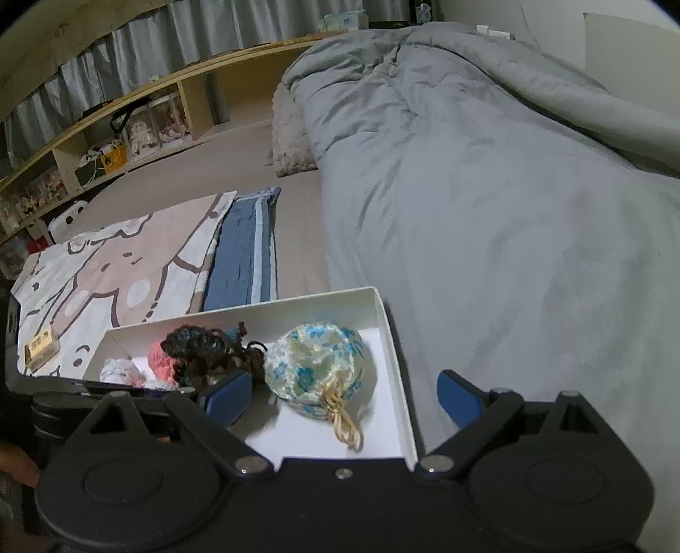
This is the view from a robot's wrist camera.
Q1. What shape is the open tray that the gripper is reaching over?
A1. The open tray is rectangular.

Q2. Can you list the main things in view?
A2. There is a bed with grey bedding, a cartoon-print cloth, a blue cloth, a white tray holding a floral pouch and other small items, a wooden shelf, grey curtains and a black gripper.

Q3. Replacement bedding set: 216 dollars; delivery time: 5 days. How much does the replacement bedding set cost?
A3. 216 dollars

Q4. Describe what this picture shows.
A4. A black gripper with blue pads is held over a white tray of small items on a bed with grey bedding, with a wooden shelf and curtains behind.

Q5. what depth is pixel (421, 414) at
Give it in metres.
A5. 0.190 meters

